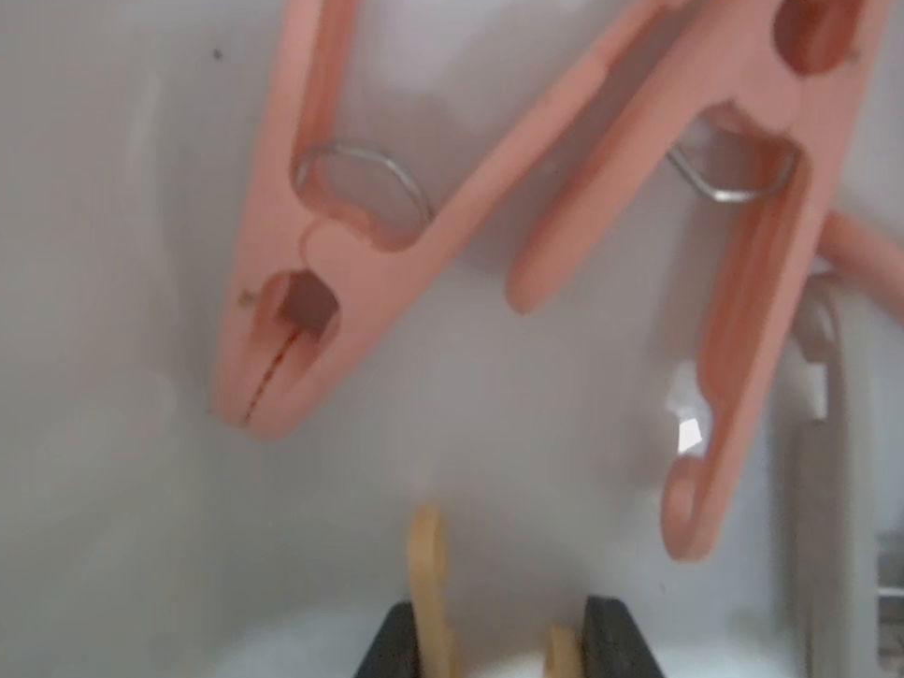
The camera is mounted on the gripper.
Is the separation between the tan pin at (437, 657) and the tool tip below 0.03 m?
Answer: Yes.
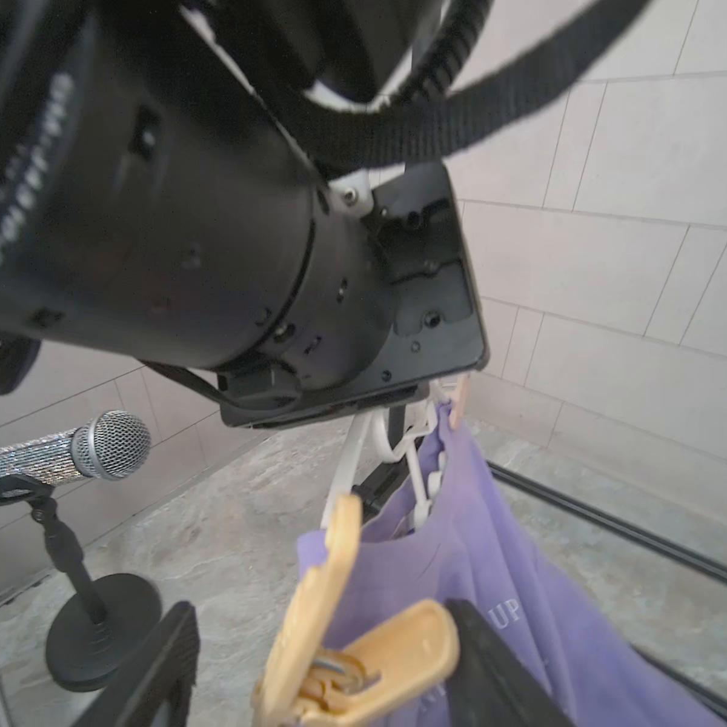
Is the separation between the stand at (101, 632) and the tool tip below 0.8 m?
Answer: Yes.
